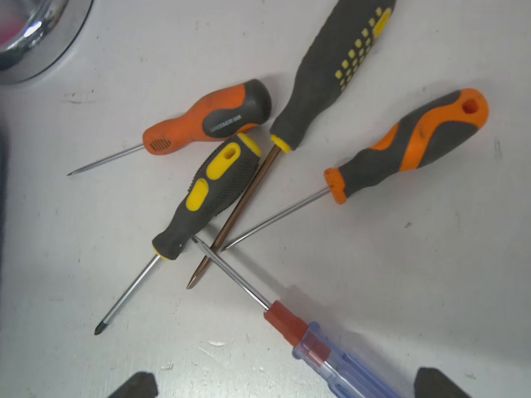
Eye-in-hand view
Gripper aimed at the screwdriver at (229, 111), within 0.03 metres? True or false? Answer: False.
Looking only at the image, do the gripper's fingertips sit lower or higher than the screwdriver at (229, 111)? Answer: Lower.
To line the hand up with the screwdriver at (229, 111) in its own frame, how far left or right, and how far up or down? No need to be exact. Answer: Left: 2 centimetres / up: 7 centimetres.
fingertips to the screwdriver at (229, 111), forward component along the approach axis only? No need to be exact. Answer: About 10 centimetres.
